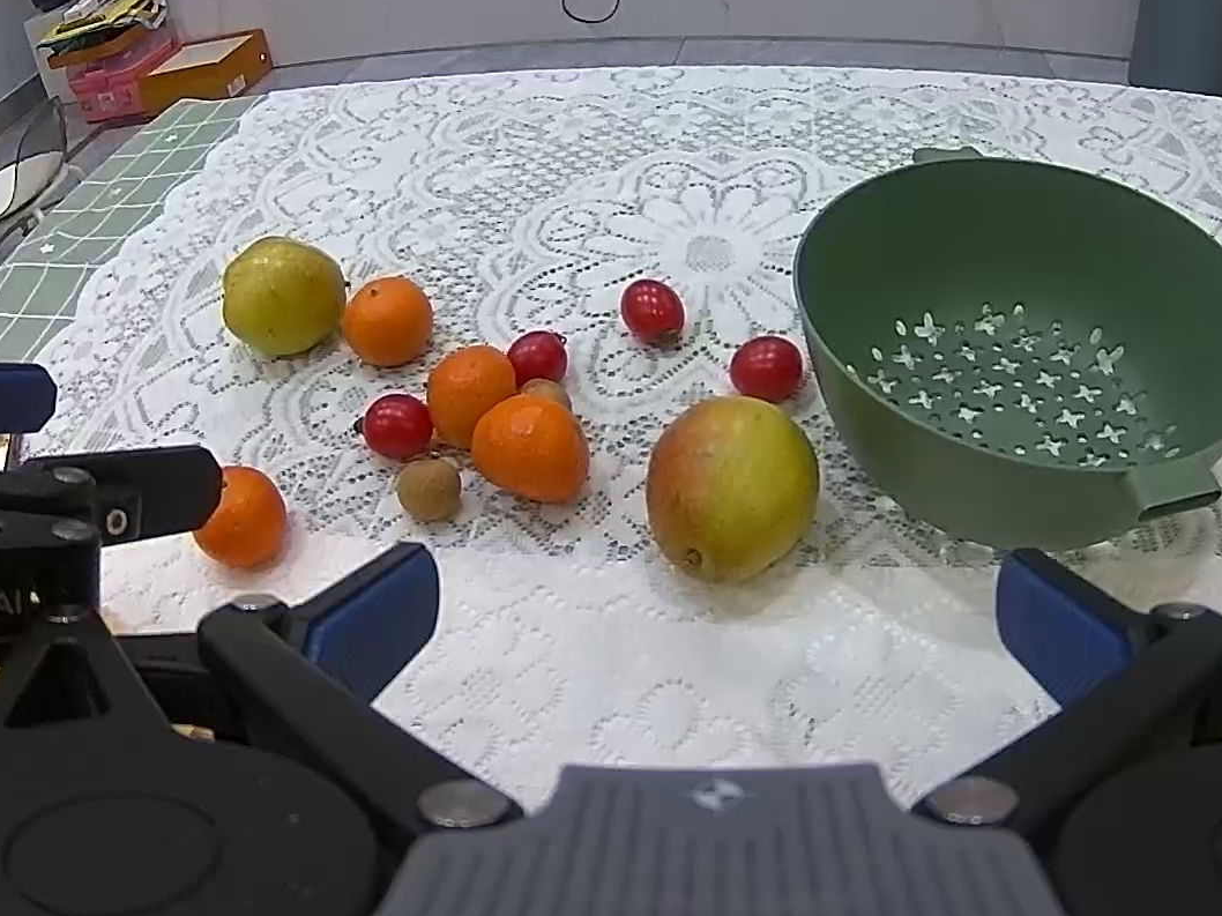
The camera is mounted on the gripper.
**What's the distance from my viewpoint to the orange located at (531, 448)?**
About 330 mm.

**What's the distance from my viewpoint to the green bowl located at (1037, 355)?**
About 408 mm.

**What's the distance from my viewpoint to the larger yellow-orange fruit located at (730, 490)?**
About 294 mm.

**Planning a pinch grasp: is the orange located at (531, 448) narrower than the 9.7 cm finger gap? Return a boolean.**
true

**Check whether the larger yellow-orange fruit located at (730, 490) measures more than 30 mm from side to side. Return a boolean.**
true

